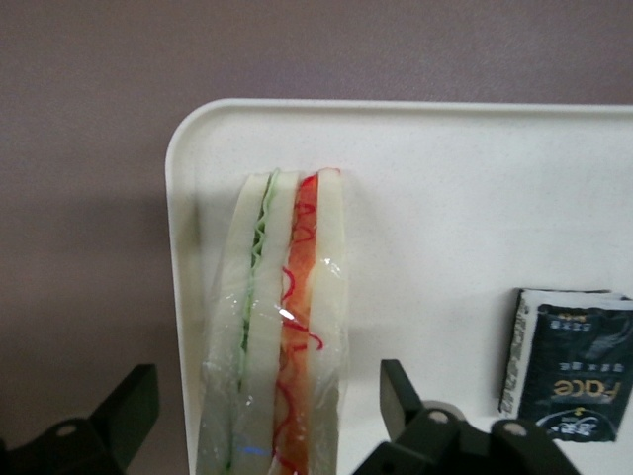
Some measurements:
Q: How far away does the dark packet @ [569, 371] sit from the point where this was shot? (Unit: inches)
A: I'd say 7.5 inches.
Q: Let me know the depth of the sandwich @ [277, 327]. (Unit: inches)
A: It's 5.0 inches away.
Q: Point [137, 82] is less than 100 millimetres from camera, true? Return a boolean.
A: False
